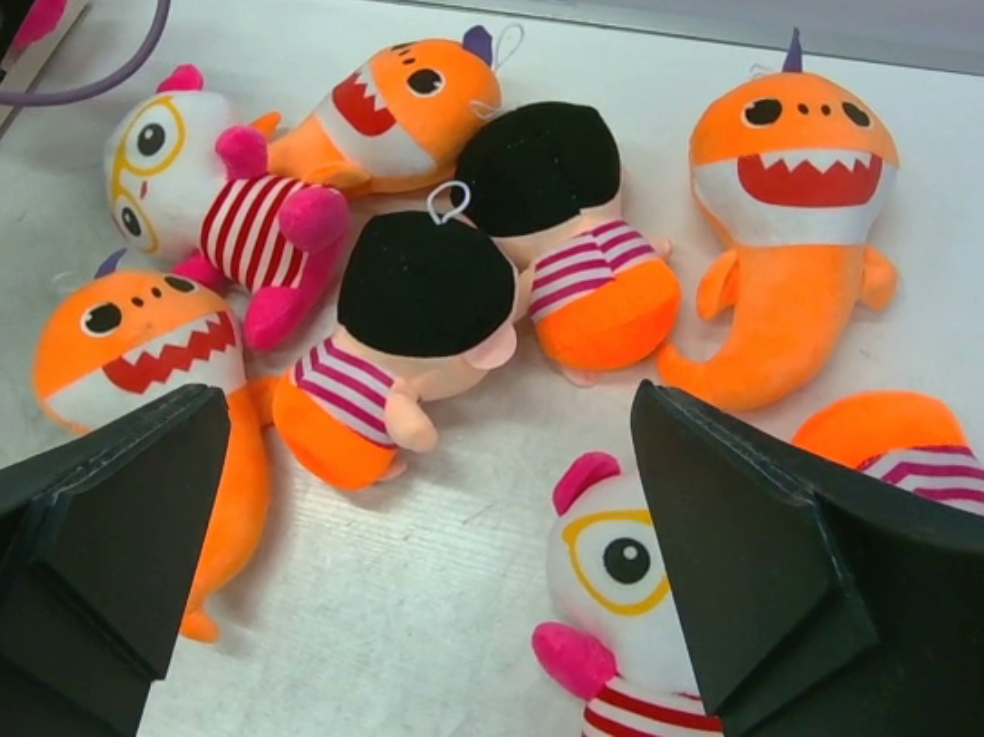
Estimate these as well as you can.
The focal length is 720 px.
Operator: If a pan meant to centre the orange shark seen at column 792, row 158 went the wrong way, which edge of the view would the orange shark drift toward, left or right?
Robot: right
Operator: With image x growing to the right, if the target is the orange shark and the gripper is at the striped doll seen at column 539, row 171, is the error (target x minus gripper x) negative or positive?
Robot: positive
